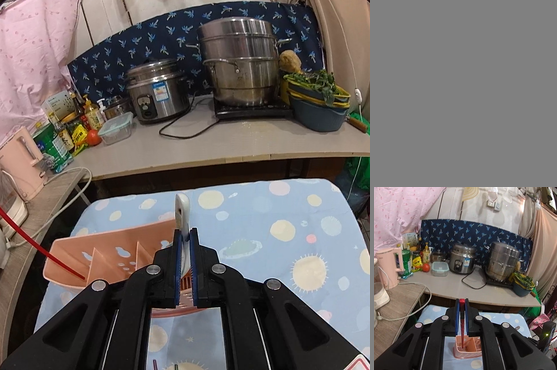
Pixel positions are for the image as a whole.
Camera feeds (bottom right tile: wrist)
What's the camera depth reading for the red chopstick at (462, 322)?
~119 mm.
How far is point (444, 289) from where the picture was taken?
~580 mm.
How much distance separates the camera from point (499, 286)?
~765 mm.
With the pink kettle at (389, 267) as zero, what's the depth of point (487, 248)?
~400 mm.
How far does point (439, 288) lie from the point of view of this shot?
~575 mm.
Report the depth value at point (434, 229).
~865 mm.
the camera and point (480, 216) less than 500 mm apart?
No.
